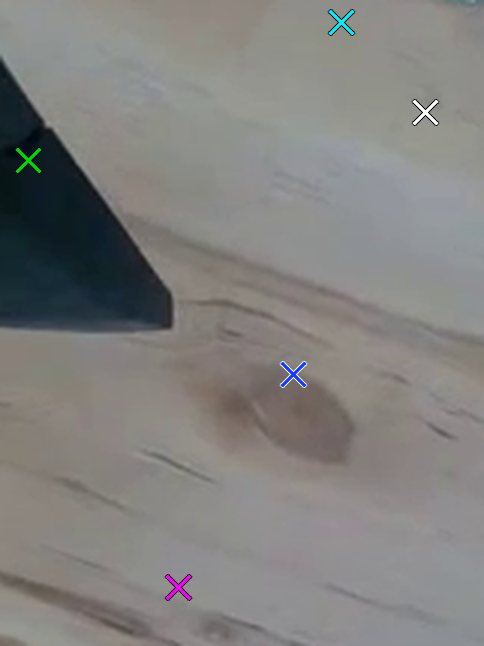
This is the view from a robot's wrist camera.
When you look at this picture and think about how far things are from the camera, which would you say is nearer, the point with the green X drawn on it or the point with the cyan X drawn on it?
The point with the green X drawn on it.

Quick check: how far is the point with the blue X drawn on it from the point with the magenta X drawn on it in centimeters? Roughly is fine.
5 cm.

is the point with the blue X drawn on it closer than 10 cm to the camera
No.

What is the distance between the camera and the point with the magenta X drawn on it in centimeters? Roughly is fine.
21 cm.

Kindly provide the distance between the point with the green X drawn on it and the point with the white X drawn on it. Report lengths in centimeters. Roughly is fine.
18 cm.

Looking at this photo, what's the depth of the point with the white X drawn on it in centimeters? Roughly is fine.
24 cm.

